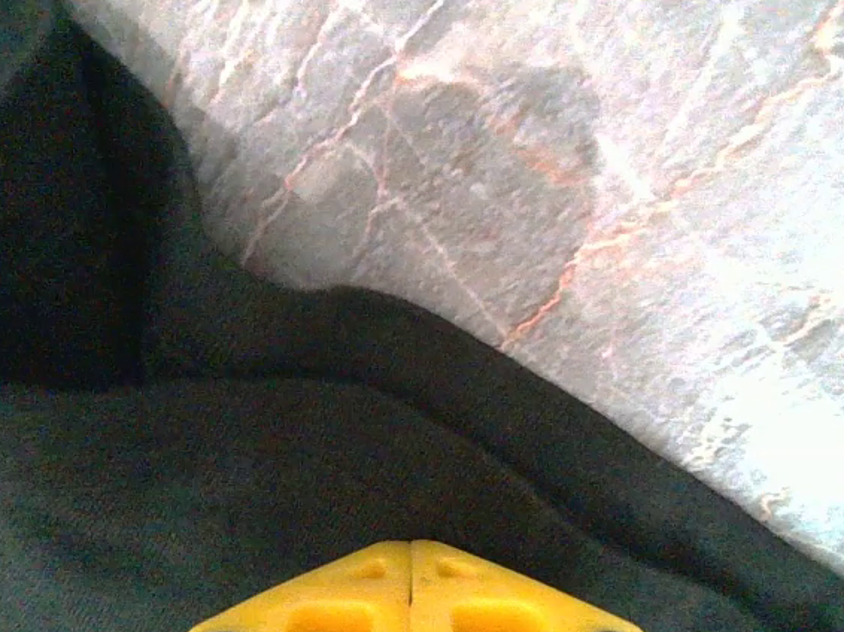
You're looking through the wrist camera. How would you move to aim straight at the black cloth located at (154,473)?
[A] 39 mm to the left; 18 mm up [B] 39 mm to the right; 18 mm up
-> [A] 39 mm to the left; 18 mm up
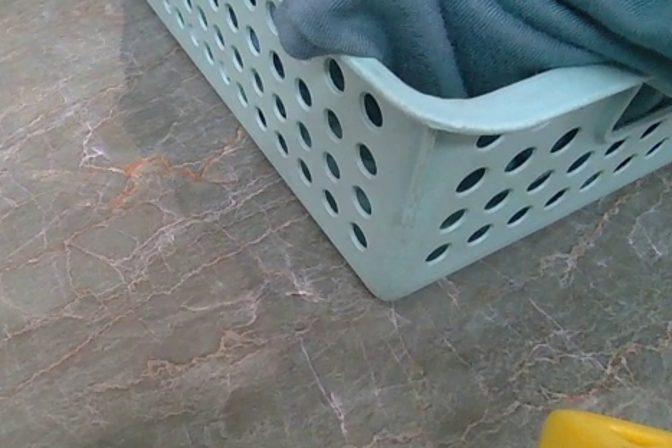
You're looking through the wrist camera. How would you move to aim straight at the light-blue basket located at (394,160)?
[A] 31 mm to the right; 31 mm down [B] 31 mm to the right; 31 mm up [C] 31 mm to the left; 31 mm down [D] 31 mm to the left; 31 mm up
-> [B] 31 mm to the right; 31 mm up
